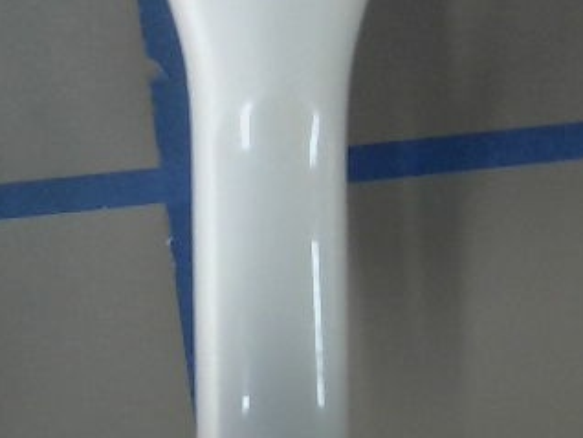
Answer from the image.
camera-nearest of the spot at pixel (472, 213) and the spot at pixel (57, 28) ... The spot at pixel (57, 28)
the spot at pixel (398, 284) depth value ... 23.4 cm
further back: the spot at pixel (420, 387) or the spot at pixel (290, 191) ... The spot at pixel (420, 387)
